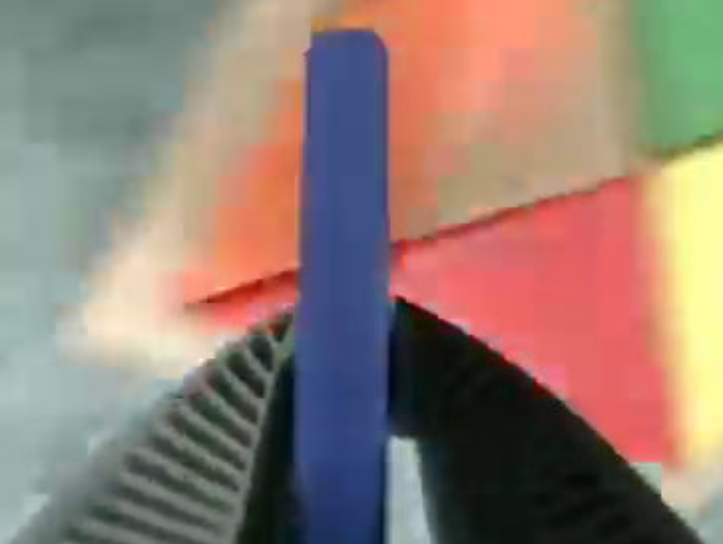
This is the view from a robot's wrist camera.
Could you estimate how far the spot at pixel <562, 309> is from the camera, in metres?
0.128 m, roughly.
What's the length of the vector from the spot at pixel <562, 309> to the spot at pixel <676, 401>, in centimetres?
Straight line: 3.3 cm.
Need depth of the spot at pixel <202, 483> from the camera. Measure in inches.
Roughly 3.7 in from the viewpoint.
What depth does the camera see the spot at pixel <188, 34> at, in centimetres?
Approximately 10.4 cm.
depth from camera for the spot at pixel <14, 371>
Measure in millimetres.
About 147 mm.
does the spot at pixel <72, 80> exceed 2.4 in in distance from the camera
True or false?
true
